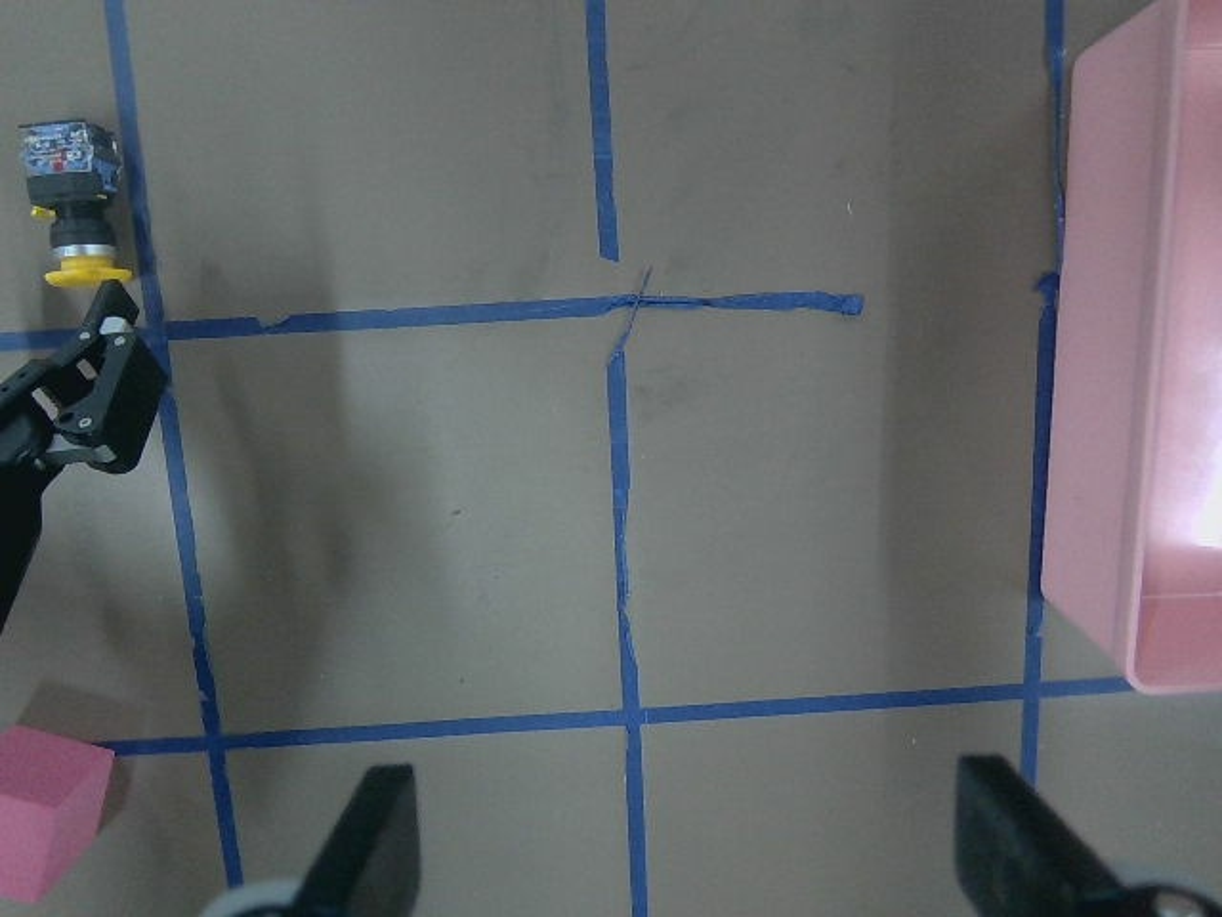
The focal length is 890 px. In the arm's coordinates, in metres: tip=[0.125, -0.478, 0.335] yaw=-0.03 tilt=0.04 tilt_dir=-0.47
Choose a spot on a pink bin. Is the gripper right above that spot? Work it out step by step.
Pink bin: at (1135, 472)
Where the gripper would land: (622, 494)
Offset right in the image ≈ 0.230 m
Offset up in the image ≈ 0.019 m
Image right, in the arm's axes = (cos(yaw), sin(yaw)) = (cos(-0.03), sin(-0.03)) = (1.000, -0.030)
Image up, in the arm's axes = (-sin(yaw), cos(yaw)) = (0.030, 1.000)
Move = offset right * image right + offset up * image up = 0.230 * (1.000, -0.030) + 0.019 * (0.030, 1.000) = (0.231, 0.012) m
Goal = tip + move = (0.125, -0.478) + (0.231, 0.012) = (0.356, -0.466) m
Distance to move = sqrt(0.231^2 + 0.012^2) = 0.231 m
Lined up (within 0.02 m)? 0.231 >= 0.02, so no
